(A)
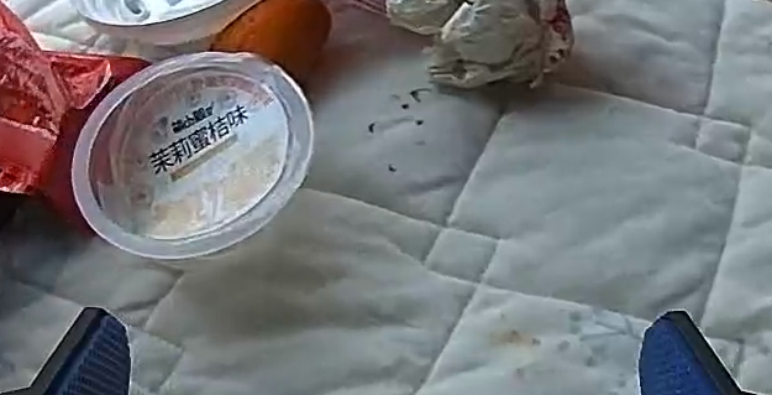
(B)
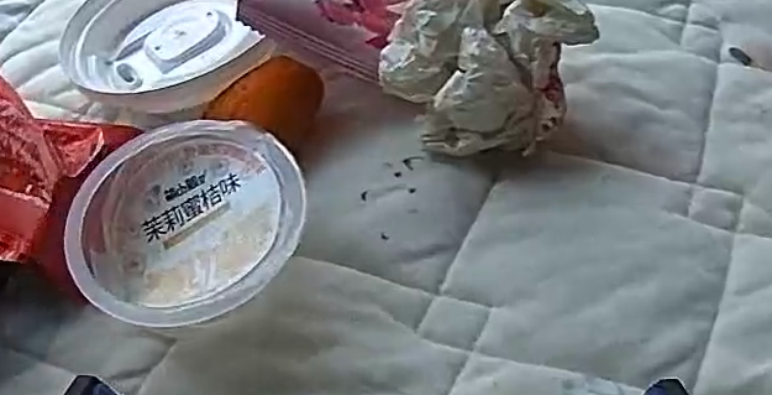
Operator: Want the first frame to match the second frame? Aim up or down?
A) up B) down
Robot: A)
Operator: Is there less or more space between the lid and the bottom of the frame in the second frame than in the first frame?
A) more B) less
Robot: B)
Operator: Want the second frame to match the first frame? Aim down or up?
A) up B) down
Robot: B)
